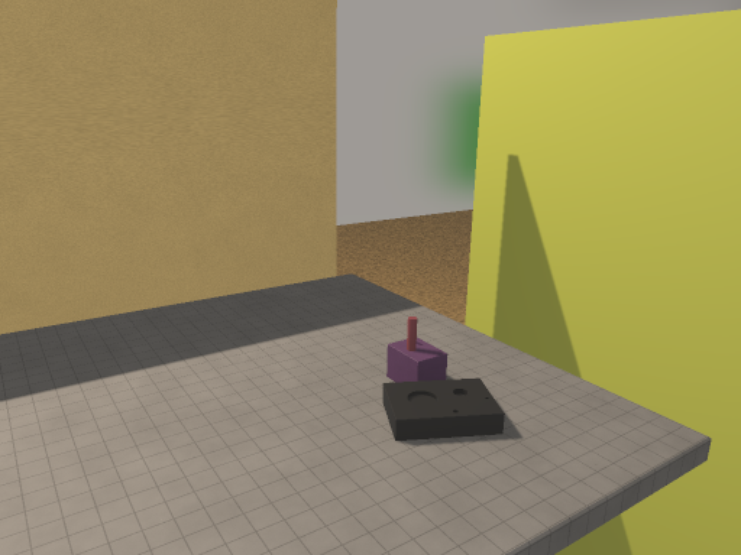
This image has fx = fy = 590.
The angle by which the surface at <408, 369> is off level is 90 degrees.
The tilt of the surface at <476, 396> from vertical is 90 degrees.
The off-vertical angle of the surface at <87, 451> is 90 degrees.
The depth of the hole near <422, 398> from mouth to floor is 5 millimetres.
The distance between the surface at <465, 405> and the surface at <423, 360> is 81 millimetres.
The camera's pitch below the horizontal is 17 degrees.
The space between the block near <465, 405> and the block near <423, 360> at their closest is 10 millimetres.
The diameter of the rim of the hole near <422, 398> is 33 millimetres.
